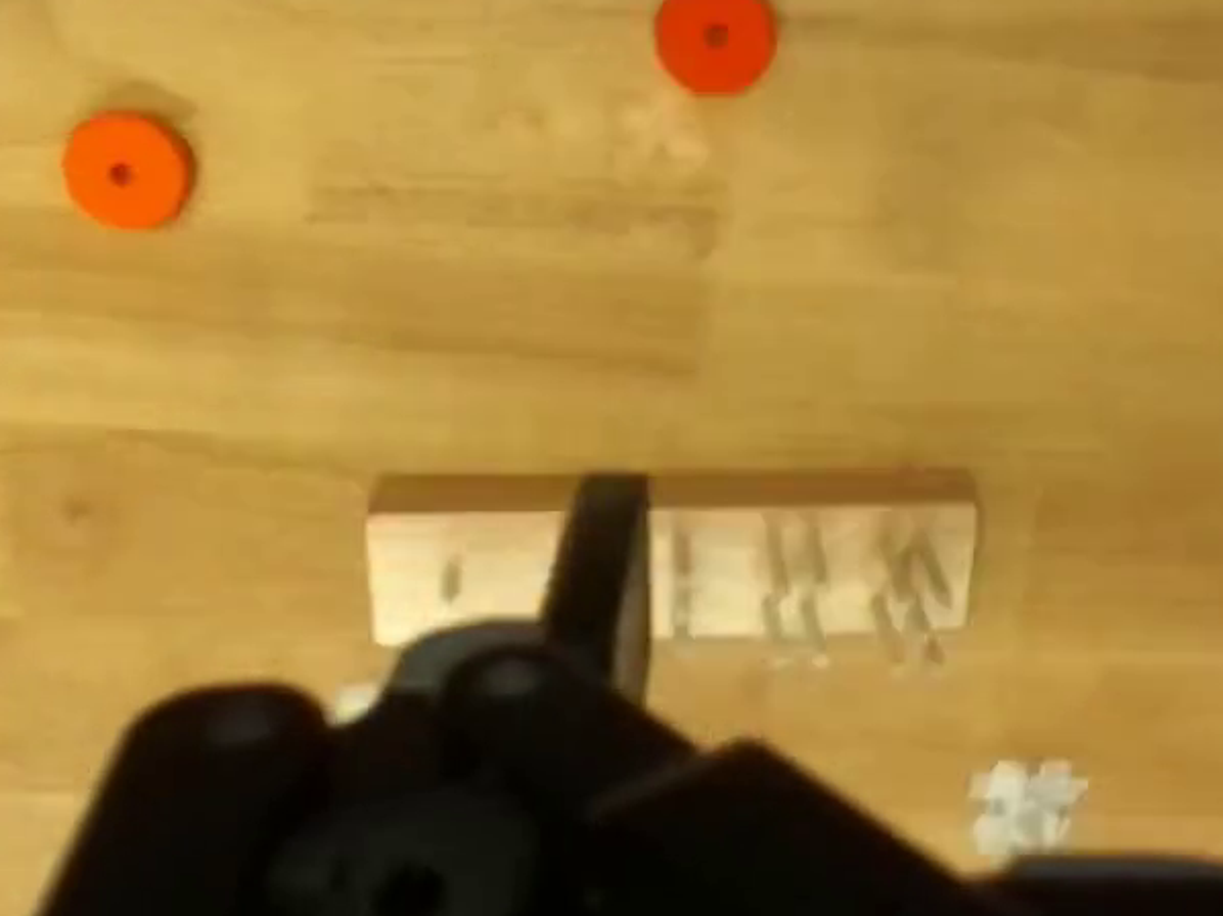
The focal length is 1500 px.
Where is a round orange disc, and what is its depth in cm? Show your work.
Position in the image: (129, 166)
Endpoints: (64, 171), (193, 171)
Apparent span = 193 - 64 = 129 px
Actual span: about 3.8 cm
Distance from the camera = focal length * actual span / apparent span = 1500 * 3.8 / 129 = 44.2 cm
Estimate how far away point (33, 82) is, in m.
0.451
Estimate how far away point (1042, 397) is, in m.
0.538
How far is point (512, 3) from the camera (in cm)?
46.0
